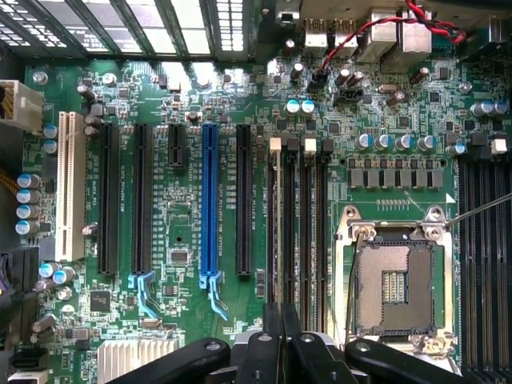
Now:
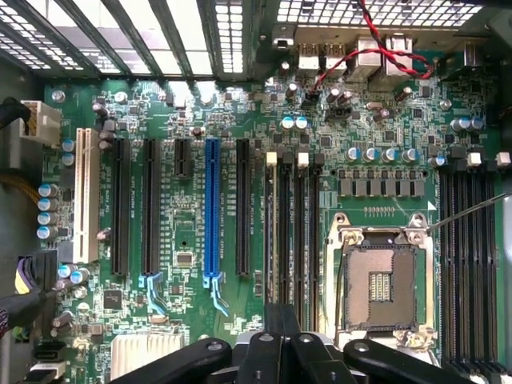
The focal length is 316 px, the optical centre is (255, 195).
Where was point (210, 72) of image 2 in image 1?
[207, 51]
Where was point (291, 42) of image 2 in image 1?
[297, 16]
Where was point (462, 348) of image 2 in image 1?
[485, 355]
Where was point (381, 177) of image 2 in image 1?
[394, 166]
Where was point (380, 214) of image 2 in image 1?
[394, 208]
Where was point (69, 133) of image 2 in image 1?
[52, 118]
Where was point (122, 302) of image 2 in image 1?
[110, 304]
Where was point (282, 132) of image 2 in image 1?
[286, 117]
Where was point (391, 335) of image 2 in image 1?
[407, 340]
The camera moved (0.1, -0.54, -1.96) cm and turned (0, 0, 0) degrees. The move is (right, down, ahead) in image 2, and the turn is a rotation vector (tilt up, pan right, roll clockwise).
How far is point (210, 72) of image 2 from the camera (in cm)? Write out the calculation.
Same point in image 1: (207, 51)
Lens distortion: small
Corrected for the turn = (207, 51) rotated by (0, 0, 0) degrees = (207, 51)
Parallax in y = 51 − 72 = -21 px
Pixels from centre = 51 − 195 = -144 px
Depth = (focal length × move down − pixels from centre × move ahead) ÷ parallax = (316 × (-0.54) − (-144) × (-1.96)) ÷ (-21) = (-170.64 − 282.24) ÷ (-21) = -452.88 ÷ (-21) = 21.6 cm
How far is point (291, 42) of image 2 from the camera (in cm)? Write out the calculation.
Same point in image 1: (297, 16)
Lens distortion: small
Corrected for the turn = (297, 16) rotated by (0, 0, 0) degrees = (297, 16)
Parallax in y = 16 − 42 = -26 px
Pixels from centre = 16 − 195 = -179 px
Depth = (focal length × move down − pixels from centre × move ahead) ÷ parallax = (316 × (-0.54) − (-179) × (-1.96)) ÷ (-26) = (-170.64 − 350.84) ÷ (-26) = -521.48 ÷ (-26) = 20.1 cm
